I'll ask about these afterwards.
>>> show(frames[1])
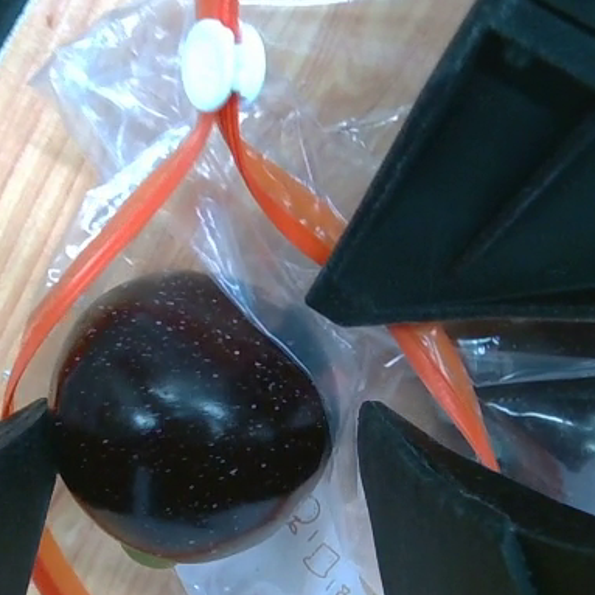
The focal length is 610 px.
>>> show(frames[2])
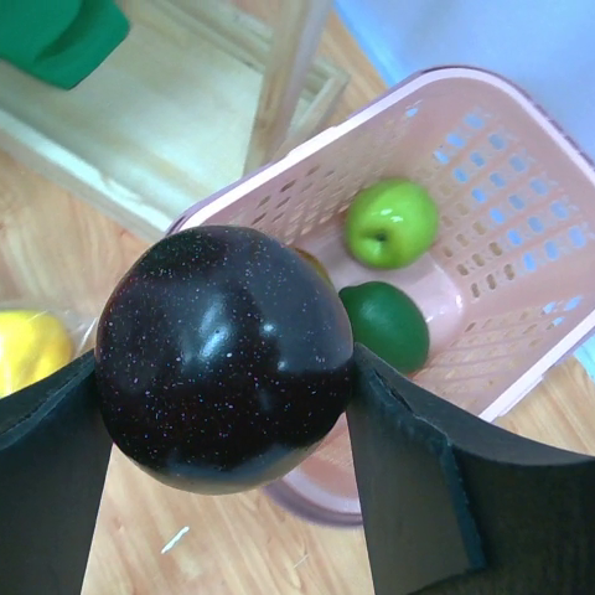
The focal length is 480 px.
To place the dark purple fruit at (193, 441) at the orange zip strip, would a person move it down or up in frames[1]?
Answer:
up
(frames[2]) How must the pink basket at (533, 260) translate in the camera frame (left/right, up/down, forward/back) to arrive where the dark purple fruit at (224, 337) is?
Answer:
left by 22.6 centimeters, down by 3.5 centimeters, back by 27.5 centimeters
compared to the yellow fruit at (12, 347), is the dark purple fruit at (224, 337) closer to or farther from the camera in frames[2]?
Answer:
closer
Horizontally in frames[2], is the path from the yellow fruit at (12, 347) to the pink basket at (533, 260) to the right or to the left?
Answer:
right
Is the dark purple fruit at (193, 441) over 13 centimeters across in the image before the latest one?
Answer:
no
